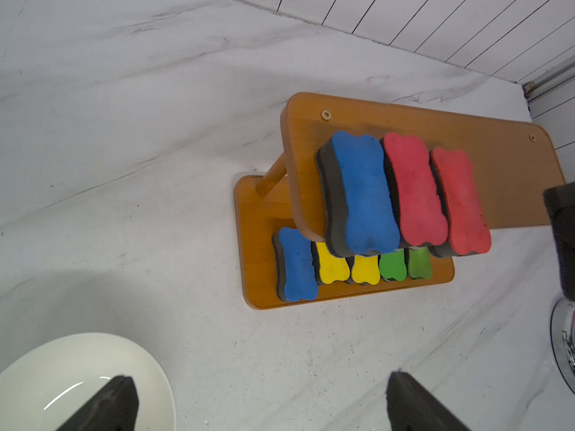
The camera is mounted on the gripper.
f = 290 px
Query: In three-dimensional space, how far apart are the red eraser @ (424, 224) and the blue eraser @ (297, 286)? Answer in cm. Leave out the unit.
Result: 13.6
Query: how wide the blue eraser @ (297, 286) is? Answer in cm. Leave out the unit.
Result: 3.6
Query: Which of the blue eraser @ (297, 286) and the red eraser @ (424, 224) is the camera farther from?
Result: blue eraser
